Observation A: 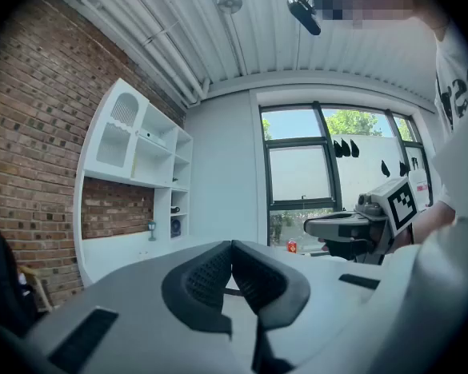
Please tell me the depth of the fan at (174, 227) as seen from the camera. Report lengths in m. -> 1.17 m
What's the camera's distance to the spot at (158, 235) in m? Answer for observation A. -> 1.06 m
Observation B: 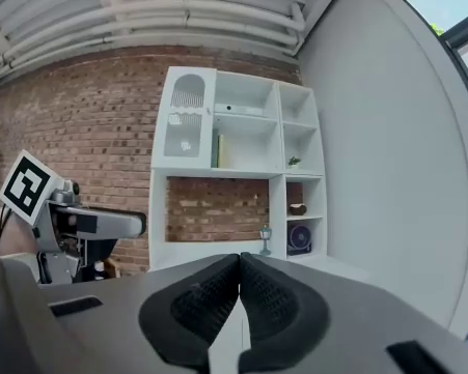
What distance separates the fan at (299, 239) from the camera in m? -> 0.93 m
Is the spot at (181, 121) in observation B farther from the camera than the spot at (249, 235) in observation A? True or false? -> False
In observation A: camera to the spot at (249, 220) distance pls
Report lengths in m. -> 1.30 m
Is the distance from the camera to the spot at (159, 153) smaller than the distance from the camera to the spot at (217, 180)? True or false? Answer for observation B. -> True
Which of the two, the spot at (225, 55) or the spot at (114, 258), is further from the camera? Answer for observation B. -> The spot at (225, 55)
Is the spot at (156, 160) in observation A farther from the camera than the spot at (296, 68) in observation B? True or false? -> False
